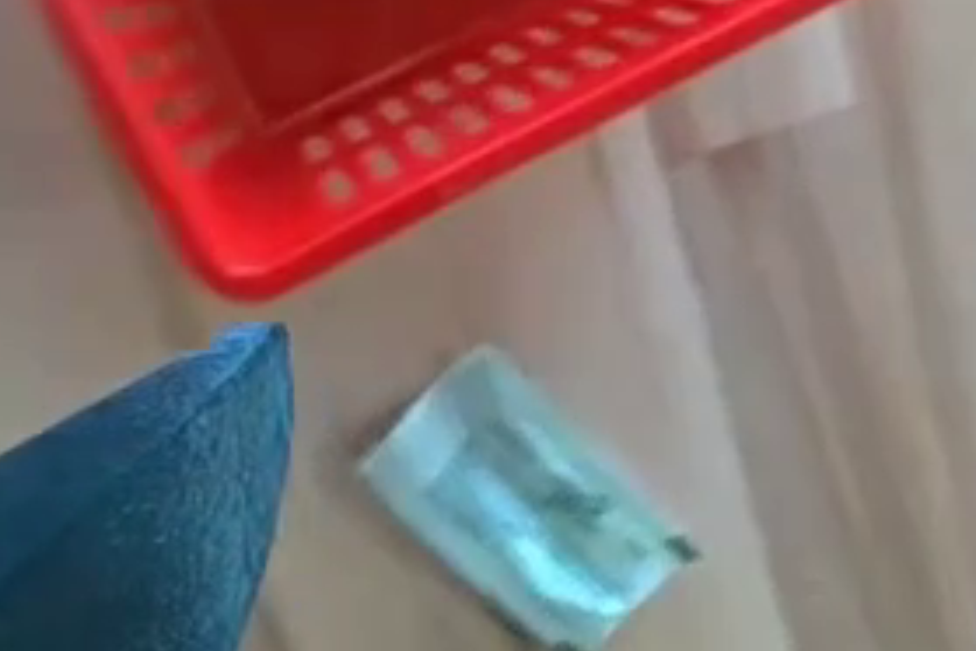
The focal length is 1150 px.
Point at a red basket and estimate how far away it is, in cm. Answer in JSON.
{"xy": [330, 96], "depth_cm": 19.7}
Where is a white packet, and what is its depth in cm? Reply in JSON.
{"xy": [488, 470], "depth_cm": 21.0}
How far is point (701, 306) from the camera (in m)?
0.223
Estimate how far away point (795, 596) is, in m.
0.233
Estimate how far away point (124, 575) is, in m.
0.075
